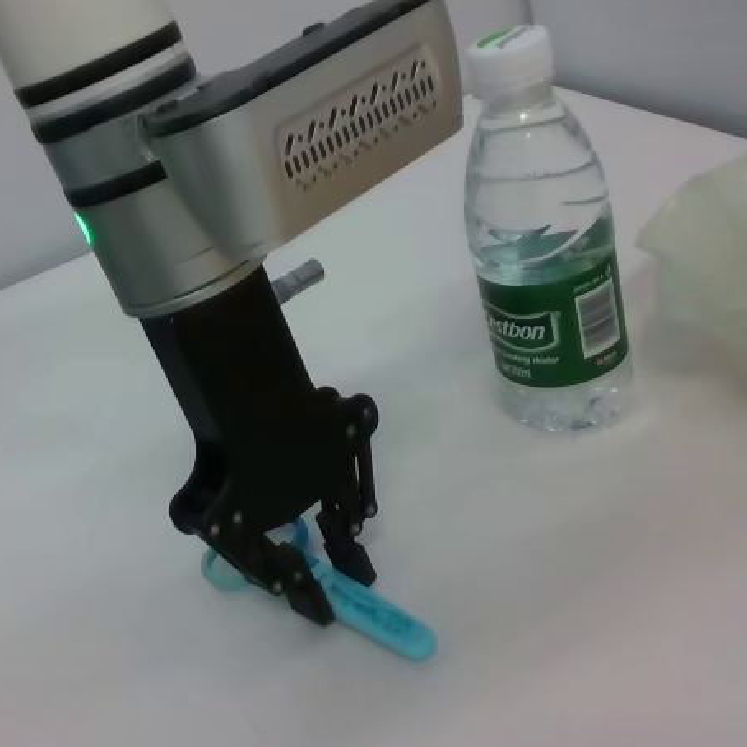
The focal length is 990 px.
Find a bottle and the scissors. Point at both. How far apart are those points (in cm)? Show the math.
Bottle: at (540, 224), depth ≈ 41.2 cm
Scissors: at (356, 604), depth ≈ 40.1 cm
Difference in the image plane ≈ 17.2 cm
Depth difference = 41.2 - 40.1 = 1.1 cm
Distance = sqrt(difference in the image plane^2 + depth difference^2) = sqrt(17.2^2 + 1.1^2) = 17.2 cm
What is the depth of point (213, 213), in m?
0.294
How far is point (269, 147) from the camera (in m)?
0.281
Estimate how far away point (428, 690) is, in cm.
36.6
